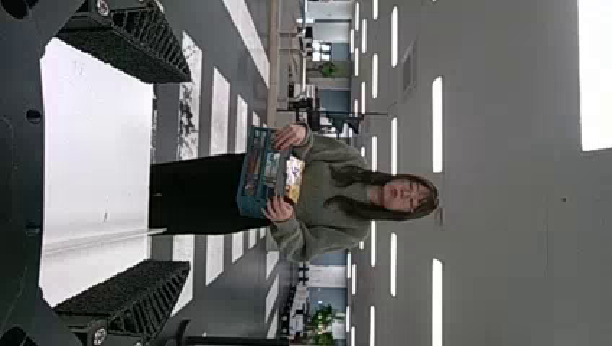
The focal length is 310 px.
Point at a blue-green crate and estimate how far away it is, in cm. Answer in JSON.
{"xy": [260, 147], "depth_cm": 114.2}
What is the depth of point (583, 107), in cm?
185.9
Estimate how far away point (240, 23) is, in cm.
417.1
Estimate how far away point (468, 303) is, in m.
3.252
